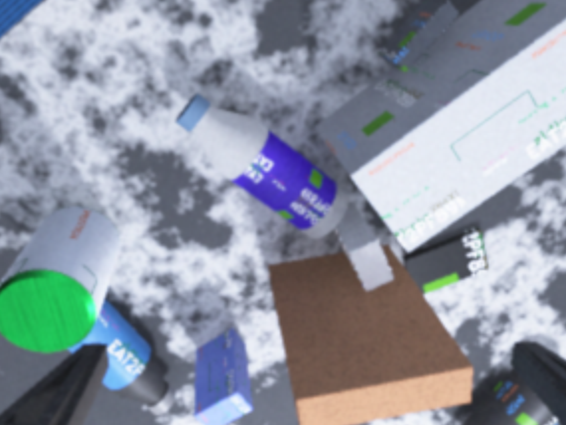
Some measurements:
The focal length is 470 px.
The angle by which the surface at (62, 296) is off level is 1 degree.
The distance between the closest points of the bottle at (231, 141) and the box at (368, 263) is 1.6 cm.
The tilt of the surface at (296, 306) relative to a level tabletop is 90 degrees.
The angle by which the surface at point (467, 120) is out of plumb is 90 degrees.
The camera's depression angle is 62 degrees.
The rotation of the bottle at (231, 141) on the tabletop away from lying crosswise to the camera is 41 degrees.
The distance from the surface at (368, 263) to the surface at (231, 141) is 15.7 cm.
